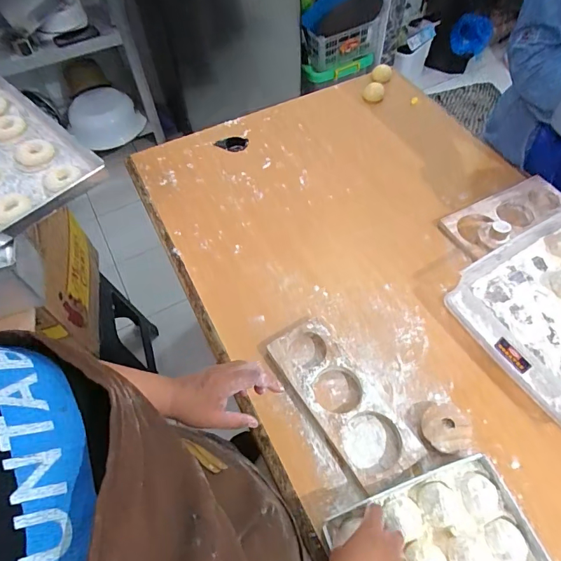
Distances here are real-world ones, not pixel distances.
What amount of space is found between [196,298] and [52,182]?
0.31 meters

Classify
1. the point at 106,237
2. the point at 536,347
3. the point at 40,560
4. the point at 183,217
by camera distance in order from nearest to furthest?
the point at 40,560 < the point at 536,347 < the point at 183,217 < the point at 106,237

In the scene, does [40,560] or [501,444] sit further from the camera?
[501,444]

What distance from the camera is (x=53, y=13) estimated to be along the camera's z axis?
1.34 m

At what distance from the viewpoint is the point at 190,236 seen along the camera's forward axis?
0.77 m

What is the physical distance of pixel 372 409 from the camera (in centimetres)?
56.4

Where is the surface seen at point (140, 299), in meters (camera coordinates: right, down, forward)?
(-0.538, 0.072, 1.555)

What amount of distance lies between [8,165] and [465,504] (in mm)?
874

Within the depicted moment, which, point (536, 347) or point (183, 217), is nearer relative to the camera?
point (536, 347)

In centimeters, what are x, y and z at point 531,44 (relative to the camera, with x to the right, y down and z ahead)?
(41.0, -38.5, 66.2)

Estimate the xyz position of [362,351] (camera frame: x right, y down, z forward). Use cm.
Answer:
(12.9, 11.1, 63.5)

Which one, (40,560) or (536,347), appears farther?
(536,347)

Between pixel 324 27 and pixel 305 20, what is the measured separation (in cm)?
9.1

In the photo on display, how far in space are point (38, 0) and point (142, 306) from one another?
1052 mm

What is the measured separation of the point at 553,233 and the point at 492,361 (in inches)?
11.26

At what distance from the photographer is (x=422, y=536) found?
1.604ft

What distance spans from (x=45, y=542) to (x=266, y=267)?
0.56 m

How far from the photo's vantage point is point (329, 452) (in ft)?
1.81

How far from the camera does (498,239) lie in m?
0.70

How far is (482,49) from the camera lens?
214.9cm

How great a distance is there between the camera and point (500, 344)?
597 mm

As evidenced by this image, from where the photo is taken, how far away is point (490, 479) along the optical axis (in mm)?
503

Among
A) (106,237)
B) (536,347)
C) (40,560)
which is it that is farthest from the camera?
(106,237)
